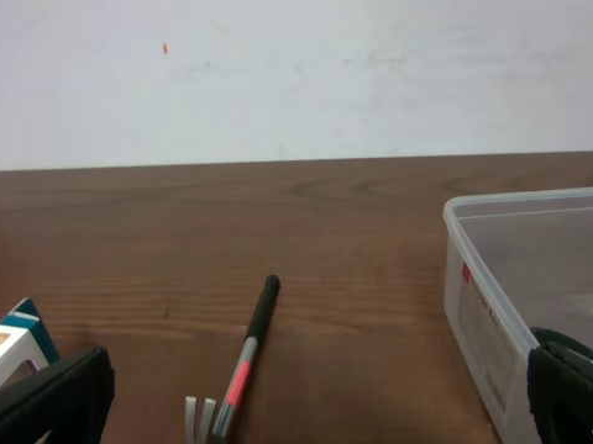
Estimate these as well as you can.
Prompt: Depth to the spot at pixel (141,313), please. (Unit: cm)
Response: 36.5 cm

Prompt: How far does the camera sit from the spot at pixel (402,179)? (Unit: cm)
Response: 53.9 cm

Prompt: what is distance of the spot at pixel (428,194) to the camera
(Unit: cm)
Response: 50.2 cm

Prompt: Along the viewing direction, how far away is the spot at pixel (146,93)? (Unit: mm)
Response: 572 mm

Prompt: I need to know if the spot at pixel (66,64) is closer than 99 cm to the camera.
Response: yes

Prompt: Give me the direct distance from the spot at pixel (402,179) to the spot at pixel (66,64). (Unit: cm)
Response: 47.7 cm

